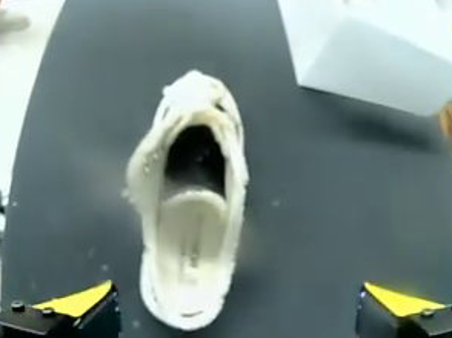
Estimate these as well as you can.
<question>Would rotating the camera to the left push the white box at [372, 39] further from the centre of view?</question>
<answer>Yes</answer>
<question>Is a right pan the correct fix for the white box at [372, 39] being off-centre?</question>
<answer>Yes</answer>
